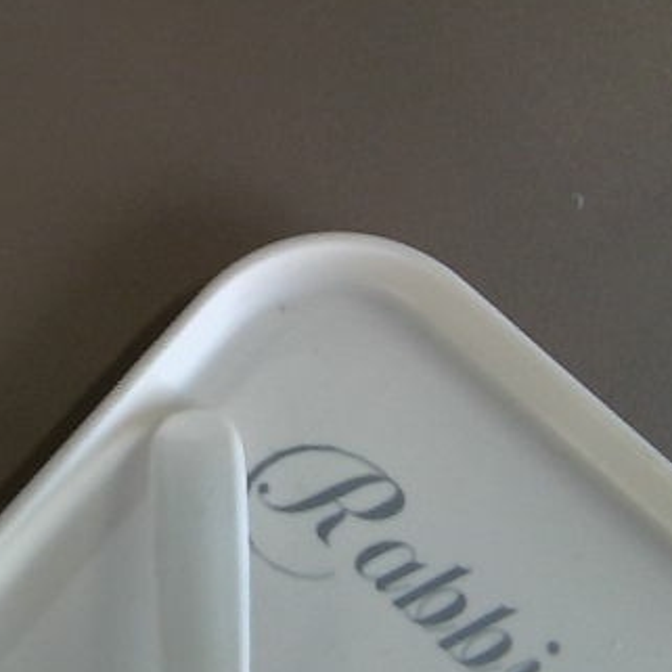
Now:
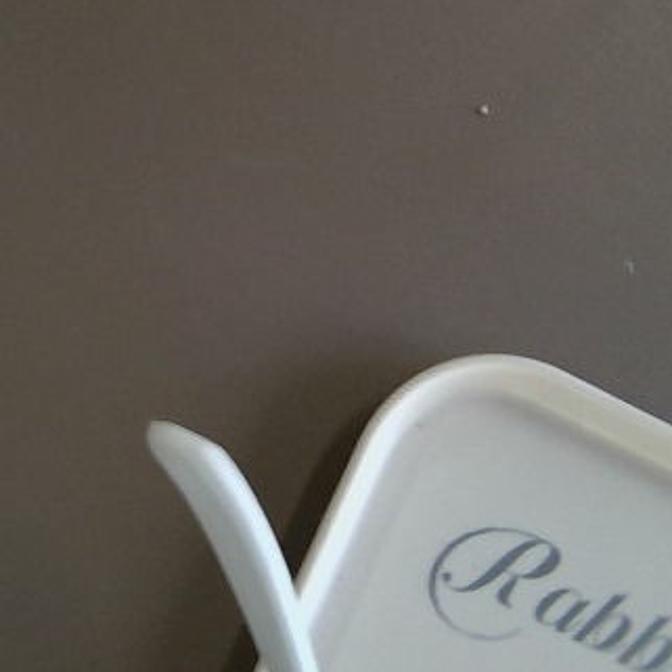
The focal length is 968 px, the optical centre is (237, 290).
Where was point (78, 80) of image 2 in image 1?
out of view
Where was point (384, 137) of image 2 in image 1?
out of view
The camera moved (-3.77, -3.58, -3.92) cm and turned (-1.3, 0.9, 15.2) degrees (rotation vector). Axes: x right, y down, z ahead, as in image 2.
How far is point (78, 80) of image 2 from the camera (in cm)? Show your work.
Match in image 1: out of view, so can't triangulate
Depth ≈ 24.2 cm
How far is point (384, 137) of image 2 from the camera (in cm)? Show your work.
Match in image 1: out of view, so can't triangulate
Depth ≈ 24.5 cm
